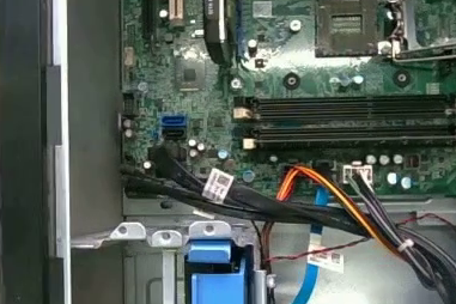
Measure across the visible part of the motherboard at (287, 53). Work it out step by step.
True size ≈ 22.2 cm
Endpoints: (123, 53), (449, 53)
Size in pixels = 449 - 123 = 326 px
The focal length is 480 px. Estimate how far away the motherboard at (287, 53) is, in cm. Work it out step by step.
Depth = focal length * true size / size in pixels = 480 * 22.2 / 326 = 32.7 cm
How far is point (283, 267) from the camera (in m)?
0.348
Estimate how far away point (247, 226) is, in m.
0.270
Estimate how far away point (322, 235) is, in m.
0.287
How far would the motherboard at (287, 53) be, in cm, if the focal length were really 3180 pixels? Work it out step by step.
Depth = focal length * true size / size in pixels = 3180 * 22.2 / 326 = 216.6 cm
